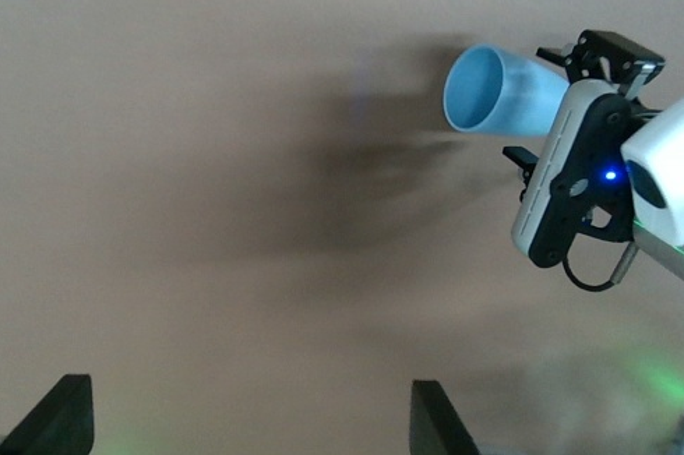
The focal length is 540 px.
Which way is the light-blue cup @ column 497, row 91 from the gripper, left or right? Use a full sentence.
To bring the tool in line with the light-blue cup @ column 497, row 91, nudge it right.
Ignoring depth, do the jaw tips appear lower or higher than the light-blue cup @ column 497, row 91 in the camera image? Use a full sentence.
The jaw tips are lower in the camera image.
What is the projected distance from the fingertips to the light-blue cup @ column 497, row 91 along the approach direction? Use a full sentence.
For the fingertips to be even with the light-blue cup @ column 497, row 91, the arm must advance 32.6 cm.
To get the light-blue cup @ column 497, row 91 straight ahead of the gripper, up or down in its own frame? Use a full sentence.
In the tool frame, the vertical direction toward the light-blue cup @ column 497, row 91 is up.
